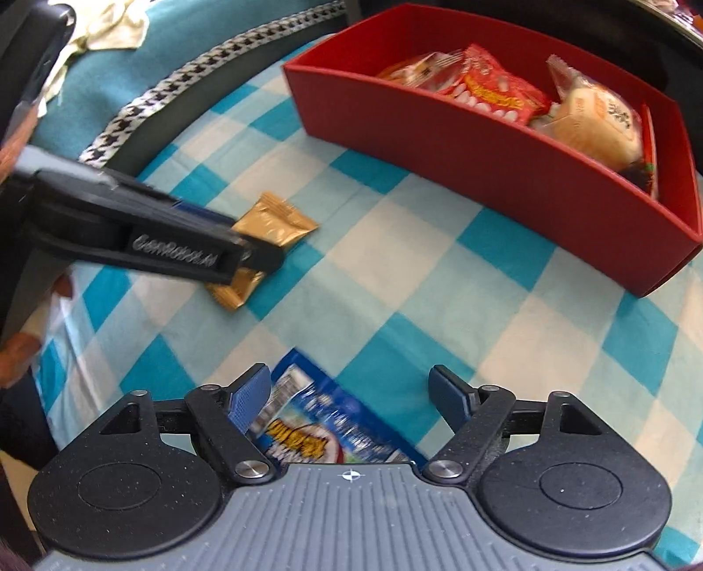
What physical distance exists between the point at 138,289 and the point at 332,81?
0.668 feet

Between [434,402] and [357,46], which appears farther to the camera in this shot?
[357,46]

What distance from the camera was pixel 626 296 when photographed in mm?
152

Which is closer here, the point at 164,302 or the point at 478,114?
the point at 478,114

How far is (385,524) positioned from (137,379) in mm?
209

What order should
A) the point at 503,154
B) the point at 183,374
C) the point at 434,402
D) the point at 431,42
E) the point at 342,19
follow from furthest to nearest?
the point at 342,19 → the point at 431,42 → the point at 183,374 → the point at 503,154 → the point at 434,402

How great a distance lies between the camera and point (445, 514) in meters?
0.04

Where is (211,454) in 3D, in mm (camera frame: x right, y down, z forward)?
(-32, 36, 65)

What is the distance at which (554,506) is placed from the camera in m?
0.04

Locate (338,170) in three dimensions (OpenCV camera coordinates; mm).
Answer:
(-9, -91, 225)

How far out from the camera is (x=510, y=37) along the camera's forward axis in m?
0.20

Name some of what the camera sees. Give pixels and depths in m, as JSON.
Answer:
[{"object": "blue snack packet", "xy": [325, 422], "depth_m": 0.159}]

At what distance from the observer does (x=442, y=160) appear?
0.603 ft

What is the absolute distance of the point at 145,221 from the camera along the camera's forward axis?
0.255ft

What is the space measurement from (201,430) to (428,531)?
0.190 ft

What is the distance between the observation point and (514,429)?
0.09 metres

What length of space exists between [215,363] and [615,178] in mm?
236

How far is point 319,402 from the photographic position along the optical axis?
16.4 cm
